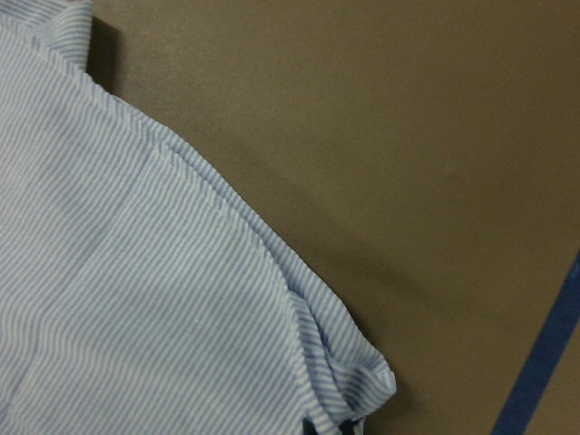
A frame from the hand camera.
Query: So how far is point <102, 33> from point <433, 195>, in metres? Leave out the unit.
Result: 0.167
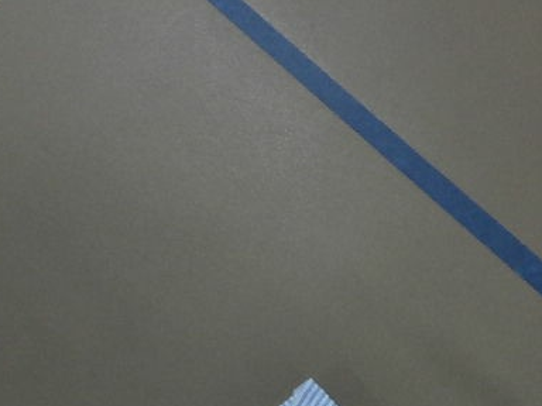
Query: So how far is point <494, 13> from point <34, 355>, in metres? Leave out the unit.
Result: 0.231
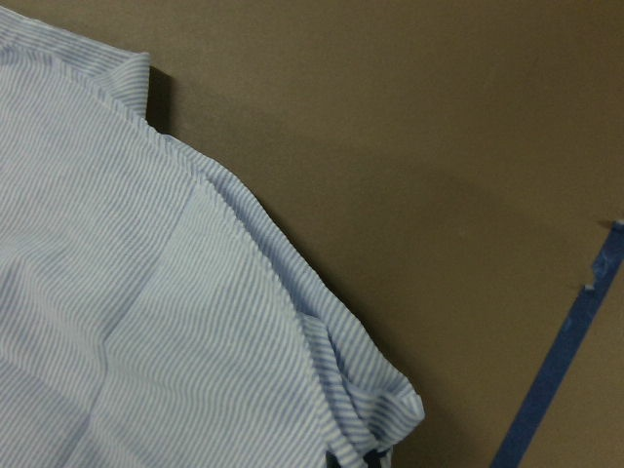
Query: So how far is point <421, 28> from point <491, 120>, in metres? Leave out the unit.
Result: 0.056
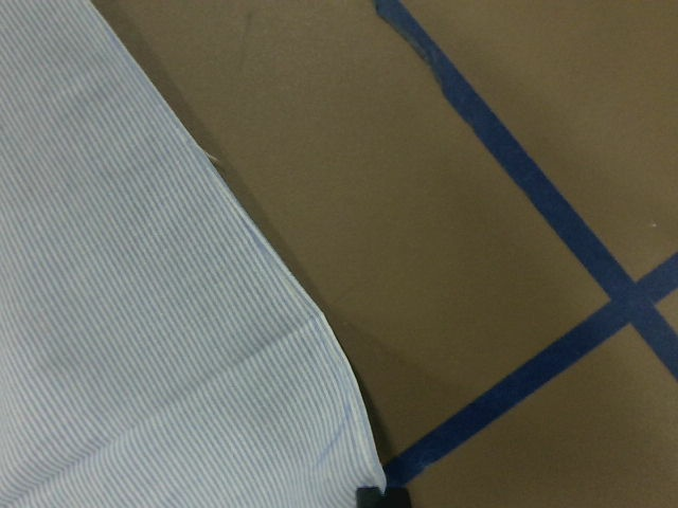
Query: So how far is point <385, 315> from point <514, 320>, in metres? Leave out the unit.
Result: 0.048
